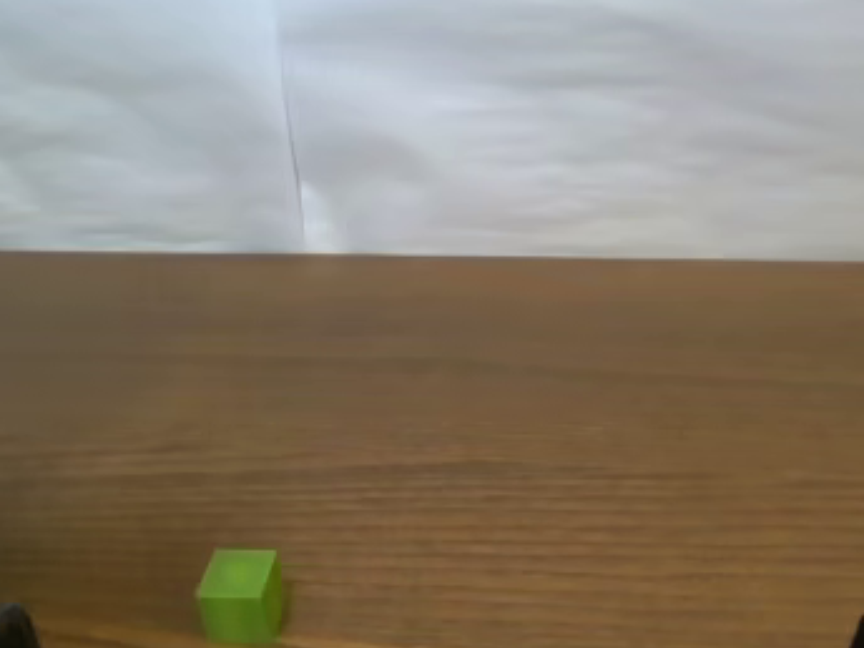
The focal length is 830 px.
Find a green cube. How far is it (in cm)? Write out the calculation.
Position in the image: (244, 591)
Edge pixels: (239, 551), (239, 644)
Apparent size = 644 - 551 = 93 px
Real size ≈ 3.7 cm
Distance from the camera = focal length * real size / apparent size = 830 * 3.7 / 93 = 33.0 cm
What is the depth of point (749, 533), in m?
0.370
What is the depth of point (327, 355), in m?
0.529
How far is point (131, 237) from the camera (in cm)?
69.5
